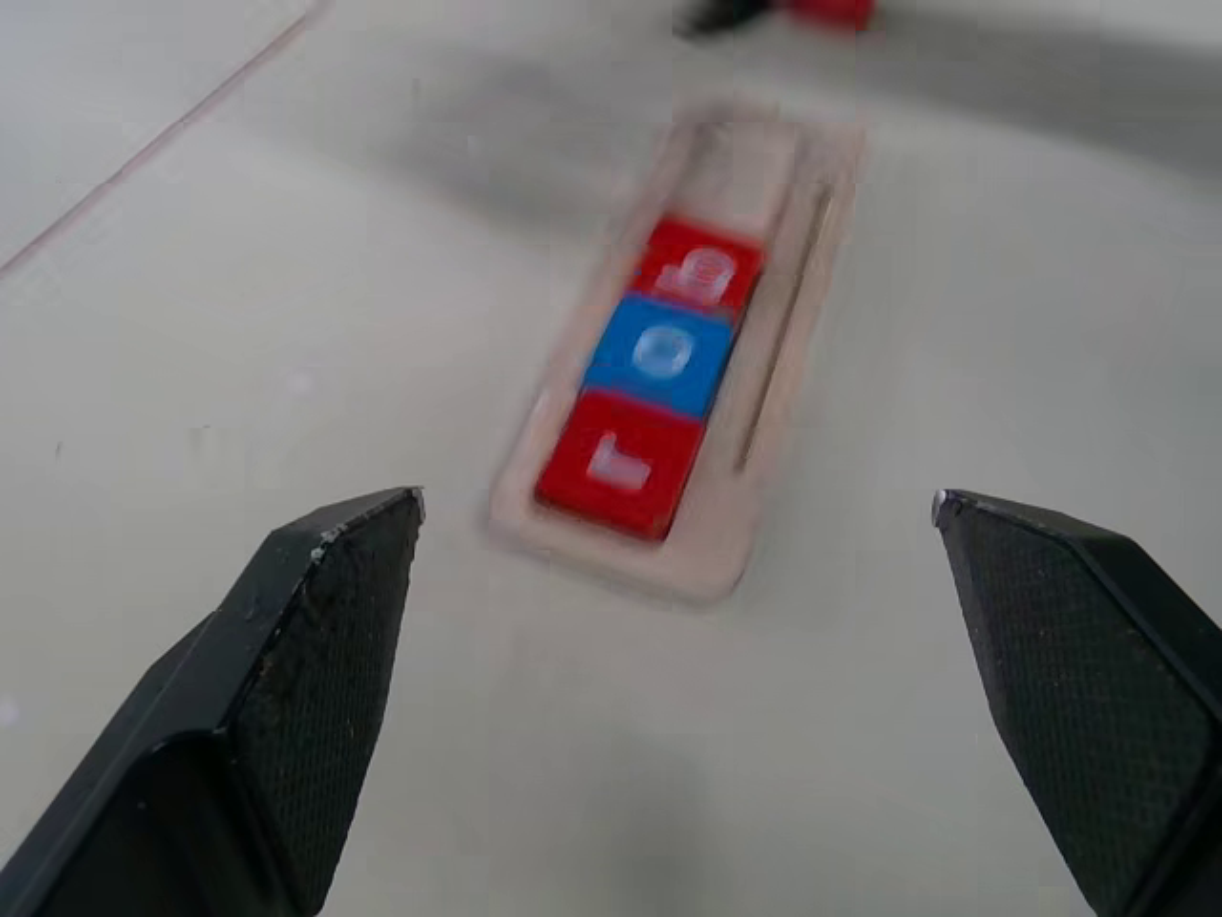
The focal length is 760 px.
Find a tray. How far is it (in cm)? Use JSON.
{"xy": [762, 459], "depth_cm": 18.2}
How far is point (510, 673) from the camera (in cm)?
15.8
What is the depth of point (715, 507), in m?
0.175
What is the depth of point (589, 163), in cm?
23.6
